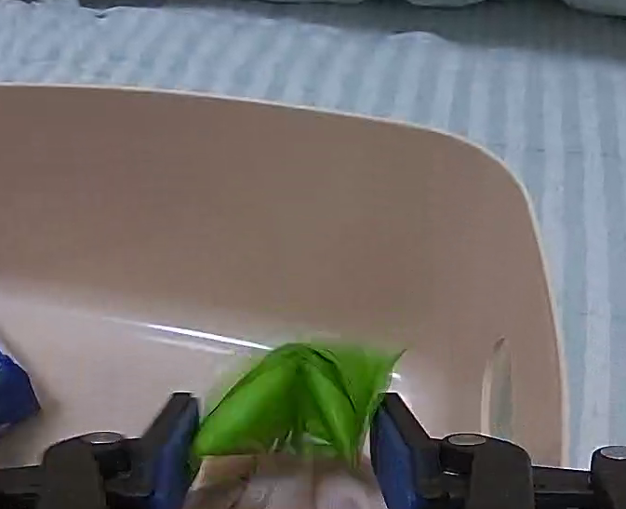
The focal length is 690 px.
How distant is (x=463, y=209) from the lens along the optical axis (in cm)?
23.6

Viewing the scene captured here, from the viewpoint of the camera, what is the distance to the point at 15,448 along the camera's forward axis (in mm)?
258

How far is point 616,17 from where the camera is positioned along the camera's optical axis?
1.834 feet

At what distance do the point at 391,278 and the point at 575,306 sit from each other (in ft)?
0.352

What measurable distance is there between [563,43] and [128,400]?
0.430 metres

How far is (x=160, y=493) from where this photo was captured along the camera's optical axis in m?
0.090

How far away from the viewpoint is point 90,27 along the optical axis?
0.506 metres

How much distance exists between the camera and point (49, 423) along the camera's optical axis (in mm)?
270

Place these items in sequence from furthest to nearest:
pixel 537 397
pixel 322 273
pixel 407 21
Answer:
pixel 407 21 > pixel 322 273 > pixel 537 397

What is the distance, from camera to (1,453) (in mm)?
256

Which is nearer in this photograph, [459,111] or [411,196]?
[411,196]

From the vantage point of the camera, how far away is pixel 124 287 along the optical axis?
0.303m

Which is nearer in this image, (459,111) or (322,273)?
(322,273)

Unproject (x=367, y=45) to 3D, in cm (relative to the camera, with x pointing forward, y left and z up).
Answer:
(49.9, -4.1, 15.5)

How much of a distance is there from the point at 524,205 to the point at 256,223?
0.108 metres

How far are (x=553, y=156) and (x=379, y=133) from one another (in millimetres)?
205

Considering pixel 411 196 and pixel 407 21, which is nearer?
pixel 411 196

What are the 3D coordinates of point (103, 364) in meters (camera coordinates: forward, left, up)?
(0.293, 0.092, -0.048)

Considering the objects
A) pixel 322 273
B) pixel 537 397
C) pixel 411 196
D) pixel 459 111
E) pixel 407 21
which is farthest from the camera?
pixel 407 21

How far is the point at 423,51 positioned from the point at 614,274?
0.238m

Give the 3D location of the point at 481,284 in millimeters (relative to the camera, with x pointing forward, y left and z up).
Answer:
(232, -57, -10)

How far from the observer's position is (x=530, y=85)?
0.463 m

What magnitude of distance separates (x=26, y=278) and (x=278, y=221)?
132mm
